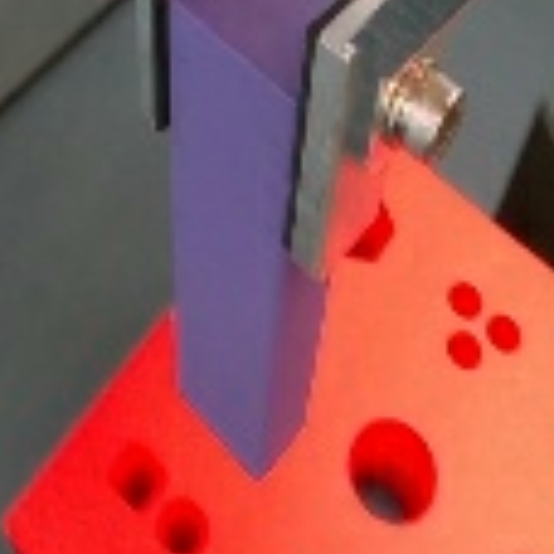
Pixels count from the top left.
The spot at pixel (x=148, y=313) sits 38.9 cm from the camera.
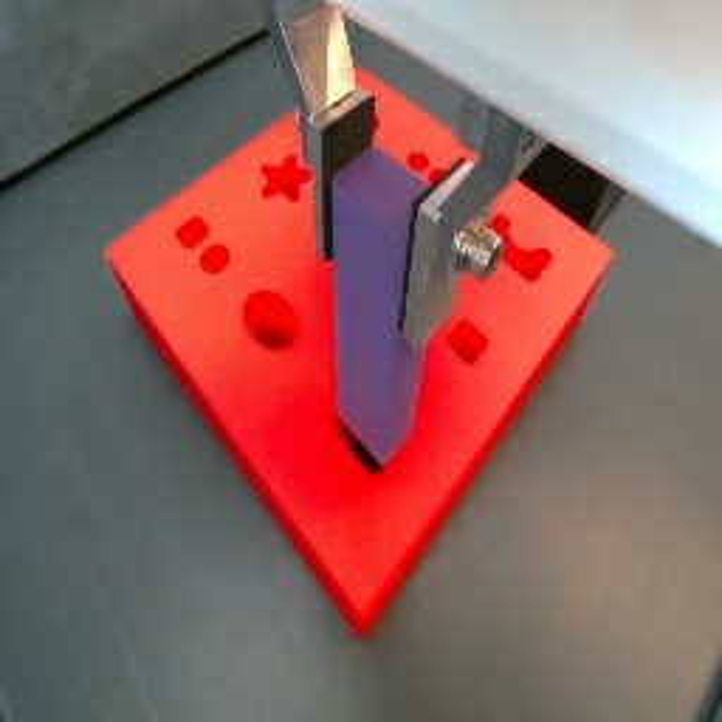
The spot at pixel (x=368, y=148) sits 13.8 cm from the camera.
